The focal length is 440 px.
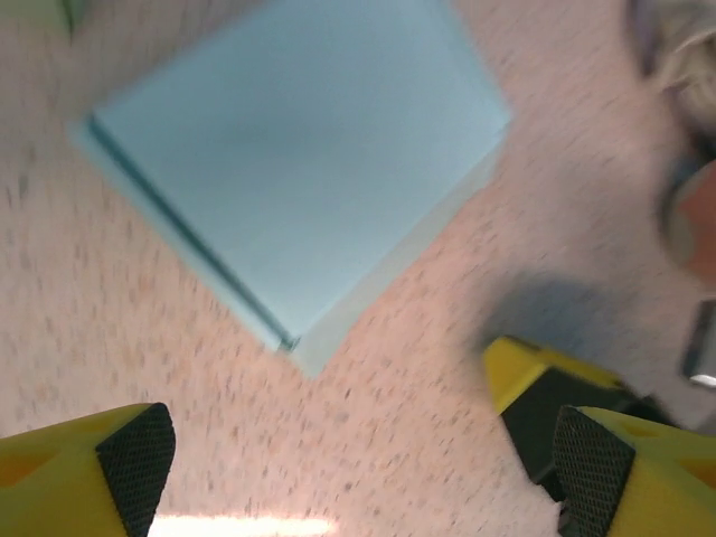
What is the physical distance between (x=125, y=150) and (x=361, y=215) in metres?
0.086

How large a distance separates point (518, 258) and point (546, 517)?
174 mm

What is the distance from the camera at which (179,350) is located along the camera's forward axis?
186 mm

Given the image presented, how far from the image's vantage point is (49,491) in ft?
0.199

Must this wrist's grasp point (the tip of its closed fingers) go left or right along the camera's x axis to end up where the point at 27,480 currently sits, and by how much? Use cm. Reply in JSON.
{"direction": "left", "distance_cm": 4.8}

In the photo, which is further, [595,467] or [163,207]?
[163,207]

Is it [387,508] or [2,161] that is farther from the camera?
[387,508]

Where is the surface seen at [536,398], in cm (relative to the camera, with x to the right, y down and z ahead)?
(8.6, 6.3, 20.8)

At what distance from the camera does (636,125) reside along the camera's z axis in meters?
0.315

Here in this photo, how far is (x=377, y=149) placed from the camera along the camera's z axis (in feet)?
0.581

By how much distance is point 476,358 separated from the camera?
256 mm

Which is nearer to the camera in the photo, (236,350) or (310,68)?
(310,68)

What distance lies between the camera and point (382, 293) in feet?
0.739

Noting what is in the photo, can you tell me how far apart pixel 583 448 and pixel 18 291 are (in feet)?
0.619

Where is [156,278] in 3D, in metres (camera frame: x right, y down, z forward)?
(-0.084, 0.004, 0.181)

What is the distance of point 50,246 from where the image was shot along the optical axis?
0.540ft

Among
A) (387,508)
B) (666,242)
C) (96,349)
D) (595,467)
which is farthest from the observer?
(666,242)

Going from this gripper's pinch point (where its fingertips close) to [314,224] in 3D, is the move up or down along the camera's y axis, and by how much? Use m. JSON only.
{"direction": "up", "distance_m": 0.051}

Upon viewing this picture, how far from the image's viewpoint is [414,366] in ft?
0.779

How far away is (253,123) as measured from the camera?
0.157 meters

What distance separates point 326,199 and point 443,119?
6.6 cm

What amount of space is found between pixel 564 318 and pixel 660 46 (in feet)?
0.636

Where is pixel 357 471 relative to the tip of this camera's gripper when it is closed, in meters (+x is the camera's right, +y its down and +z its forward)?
(-0.002, 0.071, 0.131)

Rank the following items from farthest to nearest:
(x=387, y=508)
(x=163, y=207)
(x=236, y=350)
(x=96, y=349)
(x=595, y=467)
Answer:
(x=387, y=508) → (x=236, y=350) → (x=96, y=349) → (x=163, y=207) → (x=595, y=467)

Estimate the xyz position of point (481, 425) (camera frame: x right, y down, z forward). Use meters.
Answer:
(0.074, 0.095, 0.260)

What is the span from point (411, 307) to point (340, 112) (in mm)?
111

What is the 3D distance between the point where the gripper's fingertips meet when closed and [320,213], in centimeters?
9.4
